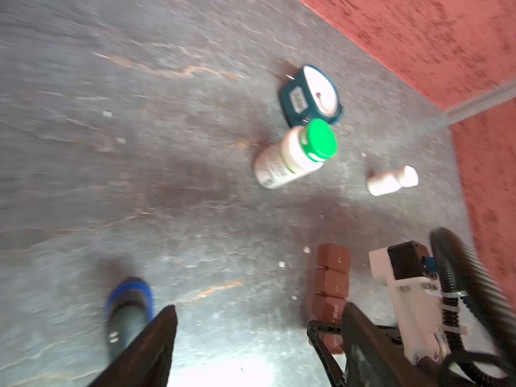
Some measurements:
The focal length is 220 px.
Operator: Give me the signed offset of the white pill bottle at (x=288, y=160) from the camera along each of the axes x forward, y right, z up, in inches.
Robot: [9.5, 1.3, 1.3]
